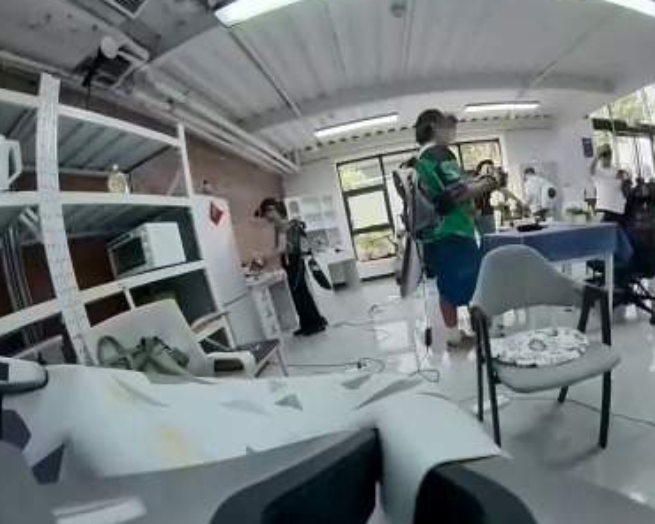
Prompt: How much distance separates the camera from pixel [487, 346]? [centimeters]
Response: It's about 75.7 cm away.

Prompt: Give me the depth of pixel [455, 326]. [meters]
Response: Somewhere near 1.674 m.

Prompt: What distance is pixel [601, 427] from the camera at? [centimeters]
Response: The camera is 54.9 cm from pixel [601, 427].

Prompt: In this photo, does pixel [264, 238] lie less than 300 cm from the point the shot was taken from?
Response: No.

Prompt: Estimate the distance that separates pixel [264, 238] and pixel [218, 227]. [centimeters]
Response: It's about 222.6 cm.

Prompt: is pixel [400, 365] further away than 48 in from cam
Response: Yes.

